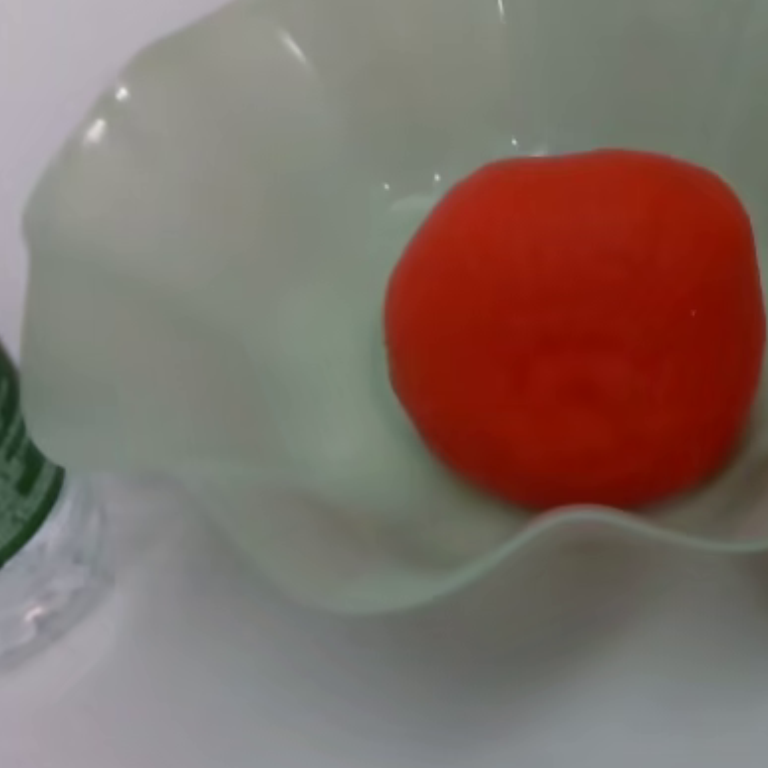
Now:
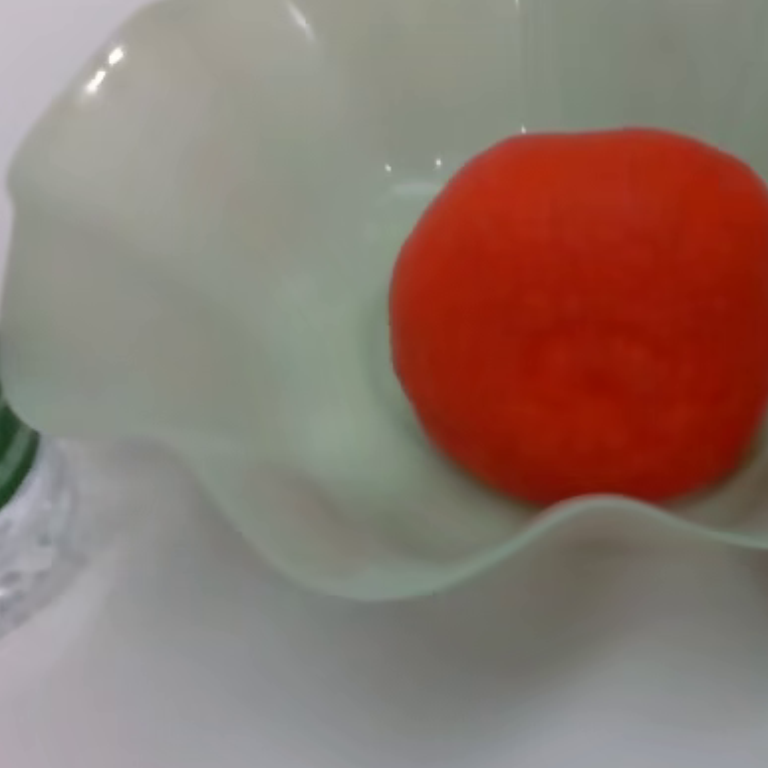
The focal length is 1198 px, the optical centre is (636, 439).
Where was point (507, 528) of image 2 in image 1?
[499, 537]
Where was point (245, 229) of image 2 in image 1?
[250, 254]
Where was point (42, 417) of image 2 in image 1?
[61, 451]
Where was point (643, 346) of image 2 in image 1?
[622, 359]
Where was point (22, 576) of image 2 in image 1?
[58, 594]
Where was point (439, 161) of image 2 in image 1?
[437, 176]
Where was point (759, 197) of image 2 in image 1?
[729, 210]
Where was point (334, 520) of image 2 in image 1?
[339, 534]
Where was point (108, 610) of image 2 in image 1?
[136, 623]
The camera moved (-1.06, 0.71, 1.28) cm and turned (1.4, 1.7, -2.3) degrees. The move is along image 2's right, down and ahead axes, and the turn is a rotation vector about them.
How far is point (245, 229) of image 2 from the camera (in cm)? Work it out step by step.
Same point in image 1: (250, 254)
Lens distortion: small
With the camera's turn undone = (250, 254) rotated by (-1.4, -1.7, 2.3) degrees = (219, 266)
Parallax in y = 266 - 229 = 37 px
Pixels from centre = 266 - 439 = -173 px
Depth = (focal length * move down - pixels from centre * move ahead) / parallax = (1198 * 0.71 - (-173) * 1.28) / 37 = (850.58 - (-221.44)) / 37 = 1072.02 / 37 = 29.0 cm
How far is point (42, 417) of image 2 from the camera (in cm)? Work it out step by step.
Same point in image 1: (61, 451)
Lens distortion: too large to triangulate
Depth ≈ 21.0 cm
